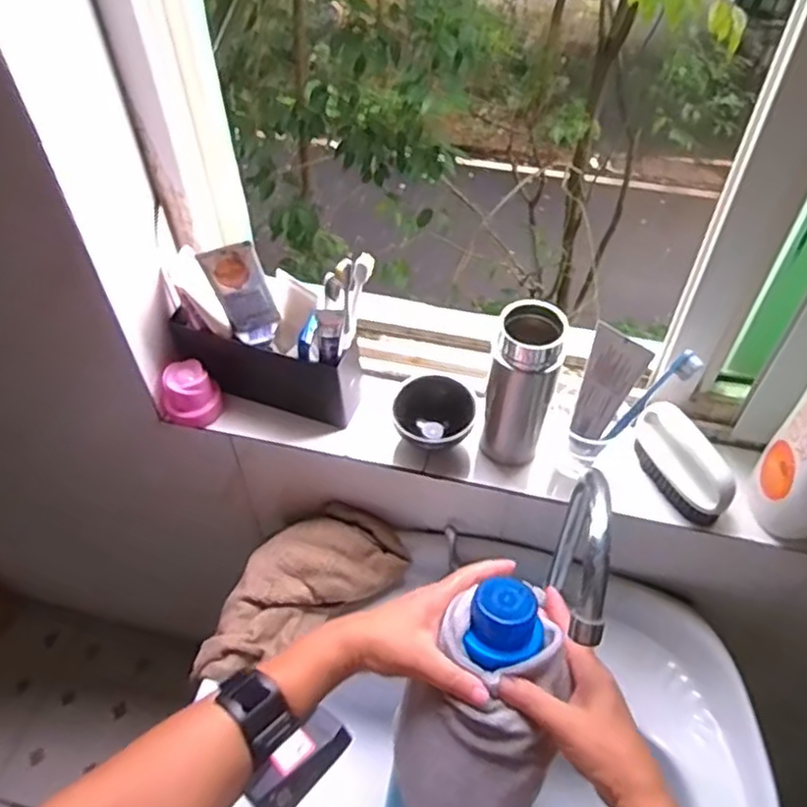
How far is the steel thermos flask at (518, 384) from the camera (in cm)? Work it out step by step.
Opposite edges: (538, 300), (505, 466)
True size: about 16.2 cm
Size in the image = sqrt((538 - 505)^2 + (466 - 300)^2) = 169 px
Focal length: about 690 px
Depth = focal length * true size / size in the image = 690 * 16.2 / 169 = 66.1 cm
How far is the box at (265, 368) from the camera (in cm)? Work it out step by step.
Opposite edges: (175, 349), (360, 383)
True size: about 19.9 cm
Size in the image = sqrt((360 - 175)^2 + (383 - 349)^2) = 188 px
Depth = focal length * true size / size in the image = 690 * 19.9 / 188 = 73.0 cm
